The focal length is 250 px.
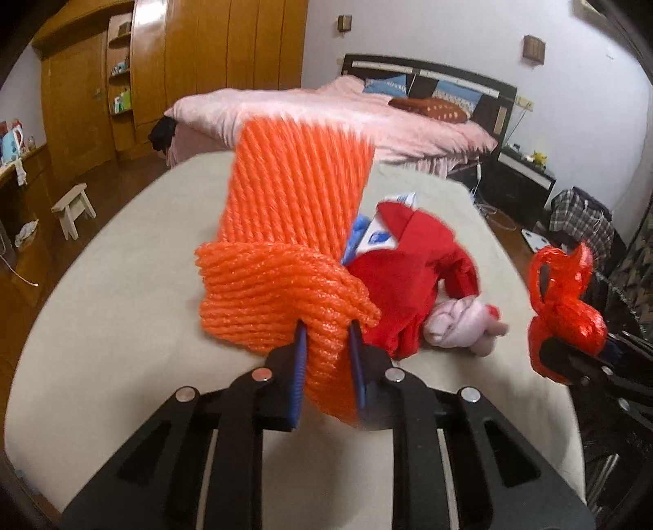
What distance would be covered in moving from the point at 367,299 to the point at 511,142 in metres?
2.338

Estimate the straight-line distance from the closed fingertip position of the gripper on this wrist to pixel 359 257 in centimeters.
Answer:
5.9

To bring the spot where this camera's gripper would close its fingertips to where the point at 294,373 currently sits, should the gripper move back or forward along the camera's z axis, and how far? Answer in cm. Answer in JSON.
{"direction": "back", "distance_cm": 4.9}

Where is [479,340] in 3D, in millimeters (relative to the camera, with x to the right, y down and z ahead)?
(110, 53, 154)

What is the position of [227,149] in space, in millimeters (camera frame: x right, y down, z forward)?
(-303, -356, 652)

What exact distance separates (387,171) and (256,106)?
51.9 cm

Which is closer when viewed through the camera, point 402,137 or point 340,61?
point 402,137

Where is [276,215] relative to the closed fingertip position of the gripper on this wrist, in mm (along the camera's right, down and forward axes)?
(-30, -66, 12)

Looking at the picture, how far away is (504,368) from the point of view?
158 millimetres

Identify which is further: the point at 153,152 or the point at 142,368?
the point at 153,152

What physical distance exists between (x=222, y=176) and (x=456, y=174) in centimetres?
135.8

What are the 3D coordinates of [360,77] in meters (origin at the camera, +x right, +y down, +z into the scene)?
(0.359, -2.129, 2.205)

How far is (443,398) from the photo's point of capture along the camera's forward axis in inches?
2.68

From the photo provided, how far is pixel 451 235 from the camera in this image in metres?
0.169

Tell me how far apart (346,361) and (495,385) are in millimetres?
137

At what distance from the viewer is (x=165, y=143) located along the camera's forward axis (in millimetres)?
1282

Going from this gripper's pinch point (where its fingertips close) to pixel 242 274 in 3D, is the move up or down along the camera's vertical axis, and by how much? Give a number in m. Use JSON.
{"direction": "up", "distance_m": 0.031}

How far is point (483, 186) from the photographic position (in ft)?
5.316

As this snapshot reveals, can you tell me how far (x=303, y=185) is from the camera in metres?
0.142

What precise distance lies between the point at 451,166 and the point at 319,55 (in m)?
2.765

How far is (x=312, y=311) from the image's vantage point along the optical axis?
0.370 ft

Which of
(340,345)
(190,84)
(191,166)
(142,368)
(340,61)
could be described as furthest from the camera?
(340,61)

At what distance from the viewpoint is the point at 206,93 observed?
219.5 cm

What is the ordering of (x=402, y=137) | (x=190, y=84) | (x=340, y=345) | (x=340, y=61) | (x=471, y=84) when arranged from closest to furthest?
(x=340, y=345) < (x=402, y=137) < (x=471, y=84) < (x=190, y=84) < (x=340, y=61)

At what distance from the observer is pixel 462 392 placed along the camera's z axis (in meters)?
0.062

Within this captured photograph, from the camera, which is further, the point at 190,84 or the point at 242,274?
the point at 190,84

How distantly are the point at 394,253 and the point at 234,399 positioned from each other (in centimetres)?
12.2
